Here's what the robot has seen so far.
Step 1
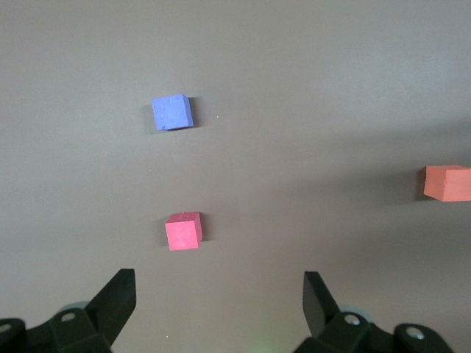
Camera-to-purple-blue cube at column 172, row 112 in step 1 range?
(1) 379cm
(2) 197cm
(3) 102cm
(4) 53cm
4
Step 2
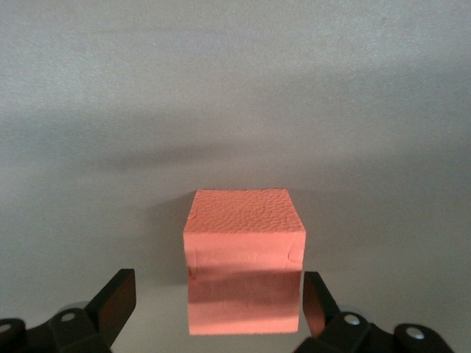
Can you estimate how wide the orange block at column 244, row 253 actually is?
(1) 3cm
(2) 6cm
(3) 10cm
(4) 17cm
2
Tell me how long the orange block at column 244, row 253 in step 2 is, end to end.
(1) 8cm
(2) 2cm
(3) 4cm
1
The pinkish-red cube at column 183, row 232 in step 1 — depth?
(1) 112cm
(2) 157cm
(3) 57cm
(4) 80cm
3
